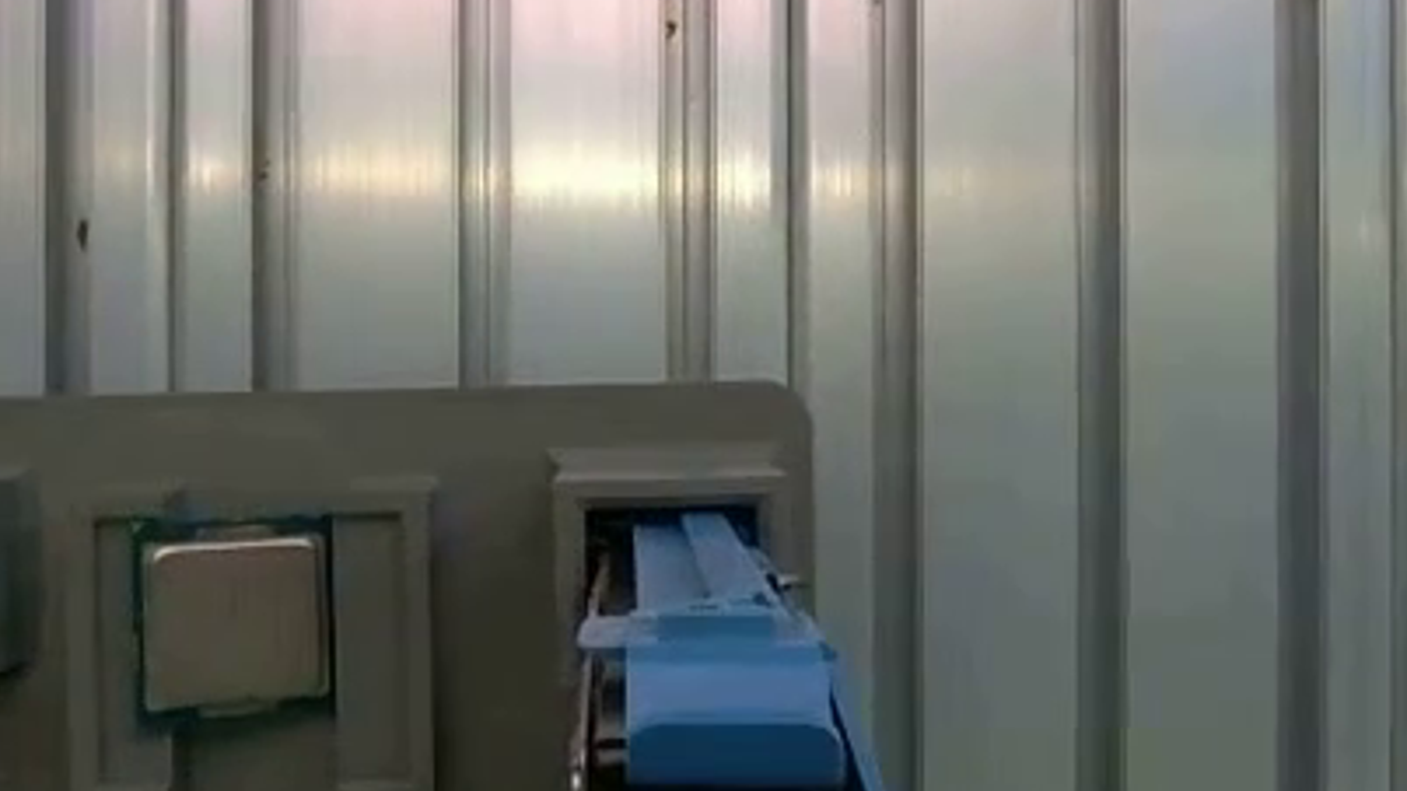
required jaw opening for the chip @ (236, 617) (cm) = 3.2
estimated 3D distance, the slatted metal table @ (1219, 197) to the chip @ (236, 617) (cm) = 20.3
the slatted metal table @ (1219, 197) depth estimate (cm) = 27.2
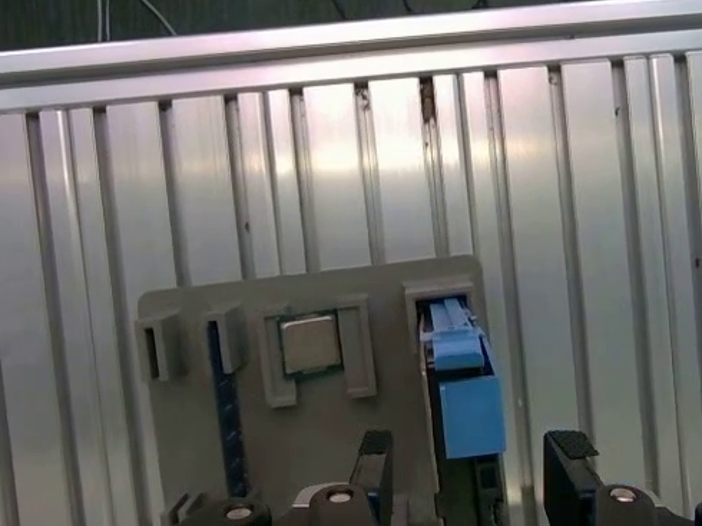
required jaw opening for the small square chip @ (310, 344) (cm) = 3.2
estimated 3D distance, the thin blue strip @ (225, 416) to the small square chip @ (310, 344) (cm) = 6.2
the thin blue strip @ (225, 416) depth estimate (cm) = 32.2
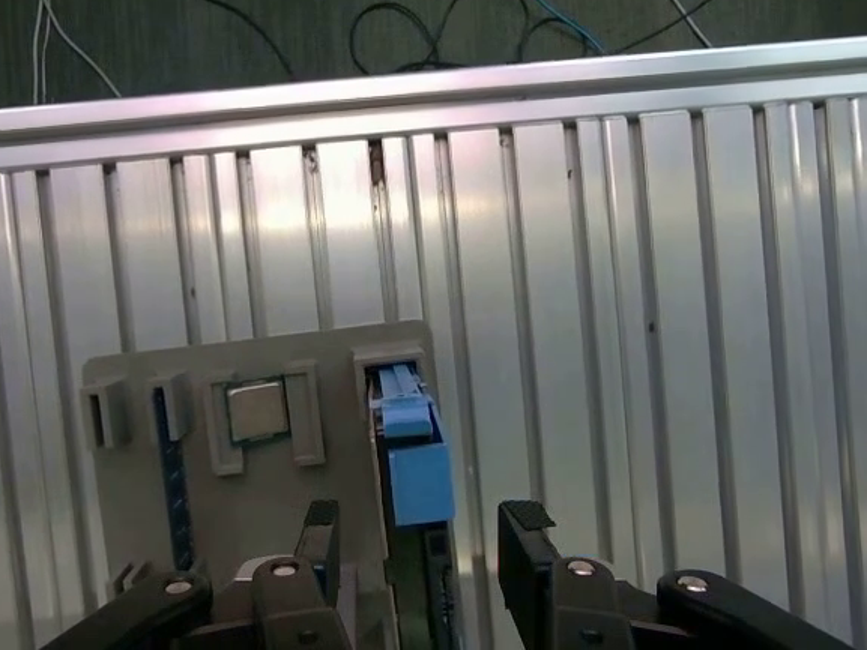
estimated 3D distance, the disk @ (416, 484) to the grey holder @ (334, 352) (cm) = 15.8
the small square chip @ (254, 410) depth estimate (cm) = 34.3
